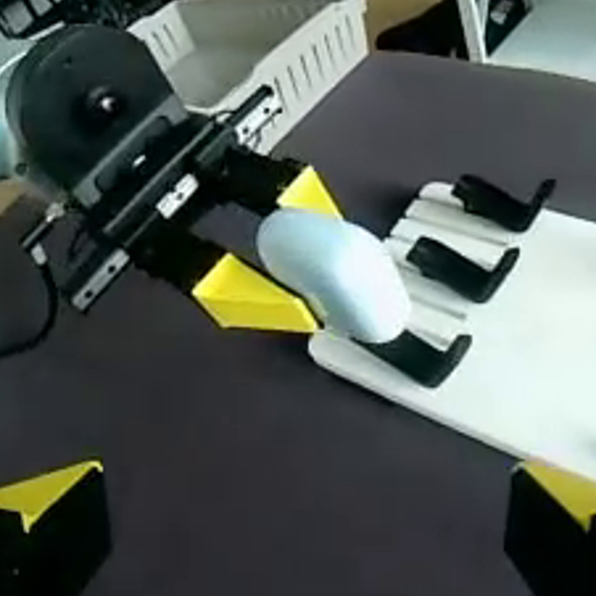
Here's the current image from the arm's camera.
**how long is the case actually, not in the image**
5.6 centimetres

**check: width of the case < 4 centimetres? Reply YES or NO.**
YES

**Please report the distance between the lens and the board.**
28.4 centimetres

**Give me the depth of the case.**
16.6 centimetres

